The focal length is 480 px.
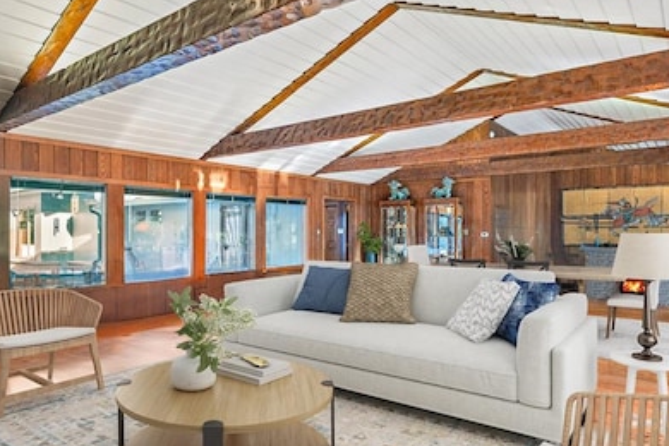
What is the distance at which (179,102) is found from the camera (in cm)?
539

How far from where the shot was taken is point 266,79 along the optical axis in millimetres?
5398

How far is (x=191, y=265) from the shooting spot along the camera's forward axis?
7.04 m

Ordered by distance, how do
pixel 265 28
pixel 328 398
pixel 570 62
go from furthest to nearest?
pixel 570 62 → pixel 265 28 → pixel 328 398

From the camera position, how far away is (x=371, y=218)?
10639 millimetres

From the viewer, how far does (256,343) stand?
3.62 metres

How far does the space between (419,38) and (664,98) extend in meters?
2.58

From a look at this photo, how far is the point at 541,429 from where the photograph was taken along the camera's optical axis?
2.44 meters

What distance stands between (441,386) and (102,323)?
15.6 ft

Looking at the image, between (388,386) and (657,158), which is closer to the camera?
(388,386)

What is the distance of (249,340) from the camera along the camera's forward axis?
12.0 ft

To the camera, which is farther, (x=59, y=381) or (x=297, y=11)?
(x=59, y=381)

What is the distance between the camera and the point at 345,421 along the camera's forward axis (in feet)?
9.32

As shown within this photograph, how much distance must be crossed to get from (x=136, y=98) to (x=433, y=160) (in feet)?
15.2

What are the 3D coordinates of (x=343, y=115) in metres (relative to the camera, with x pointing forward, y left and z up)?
(5.83, -0.12, 1.31)

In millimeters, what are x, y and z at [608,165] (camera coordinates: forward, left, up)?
(7603, -4408, 922)

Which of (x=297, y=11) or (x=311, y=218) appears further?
(x=311, y=218)

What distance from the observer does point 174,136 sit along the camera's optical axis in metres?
6.16

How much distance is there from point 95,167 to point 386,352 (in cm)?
471

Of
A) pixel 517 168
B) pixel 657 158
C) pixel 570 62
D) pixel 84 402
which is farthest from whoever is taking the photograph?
pixel 517 168

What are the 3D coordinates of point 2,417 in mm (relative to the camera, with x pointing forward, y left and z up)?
(2945, 2043, -1200)

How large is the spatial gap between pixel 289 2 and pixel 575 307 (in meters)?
2.42

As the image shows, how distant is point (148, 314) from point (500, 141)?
546cm
